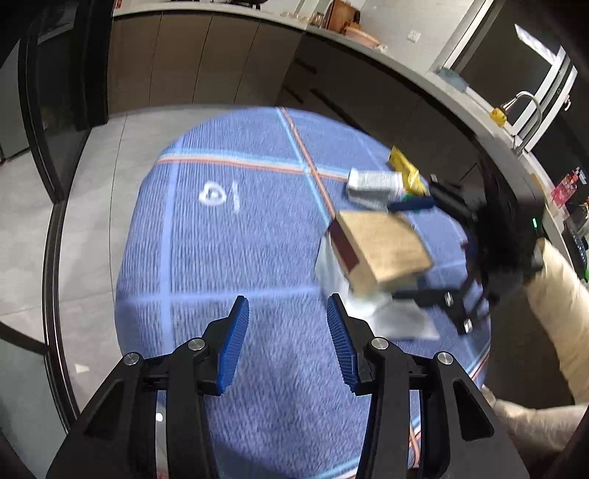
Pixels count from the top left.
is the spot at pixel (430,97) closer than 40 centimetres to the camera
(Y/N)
N.
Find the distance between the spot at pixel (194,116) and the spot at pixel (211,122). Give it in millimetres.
~1291 millimetres.
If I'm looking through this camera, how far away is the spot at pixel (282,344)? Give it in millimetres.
~149 millimetres.
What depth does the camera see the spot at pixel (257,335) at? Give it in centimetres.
~14.7 centimetres.
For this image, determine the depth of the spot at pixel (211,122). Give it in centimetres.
~26.6 centimetres.
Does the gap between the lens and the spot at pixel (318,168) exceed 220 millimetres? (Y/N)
Y.
